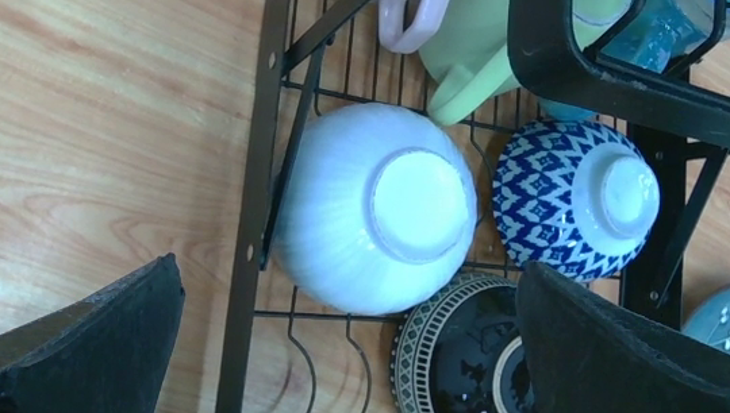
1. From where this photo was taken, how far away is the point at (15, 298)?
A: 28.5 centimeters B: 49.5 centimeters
A
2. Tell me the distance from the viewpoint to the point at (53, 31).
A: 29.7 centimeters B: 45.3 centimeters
A
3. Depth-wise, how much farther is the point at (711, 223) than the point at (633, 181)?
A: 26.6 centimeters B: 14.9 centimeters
B
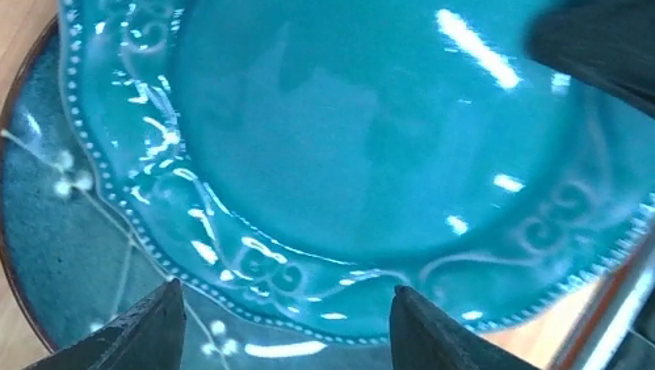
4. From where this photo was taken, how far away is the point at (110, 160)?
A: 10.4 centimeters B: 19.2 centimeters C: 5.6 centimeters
B
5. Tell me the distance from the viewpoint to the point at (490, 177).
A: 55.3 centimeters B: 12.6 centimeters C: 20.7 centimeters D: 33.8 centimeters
C
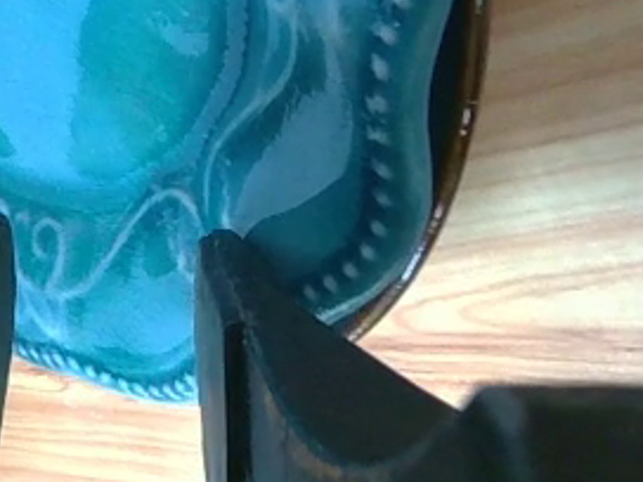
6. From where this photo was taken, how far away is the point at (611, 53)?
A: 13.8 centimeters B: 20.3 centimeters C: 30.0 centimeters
A
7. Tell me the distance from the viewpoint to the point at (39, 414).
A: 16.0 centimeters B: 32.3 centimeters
B
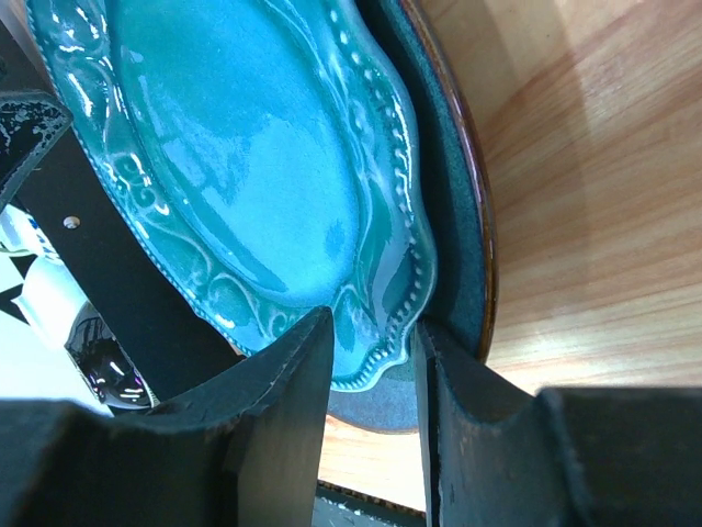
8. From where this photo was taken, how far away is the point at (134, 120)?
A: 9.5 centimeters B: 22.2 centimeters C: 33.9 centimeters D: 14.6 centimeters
B
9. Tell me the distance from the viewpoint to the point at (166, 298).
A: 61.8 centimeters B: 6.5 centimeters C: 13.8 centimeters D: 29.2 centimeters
D
